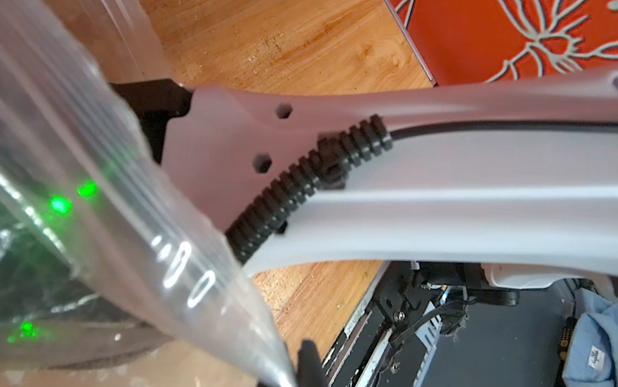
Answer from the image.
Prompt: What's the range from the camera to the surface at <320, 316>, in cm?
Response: 40.3

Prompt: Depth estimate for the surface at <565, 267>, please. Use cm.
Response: 11.7

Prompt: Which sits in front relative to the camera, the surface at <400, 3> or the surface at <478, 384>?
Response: surface at <478, 384>

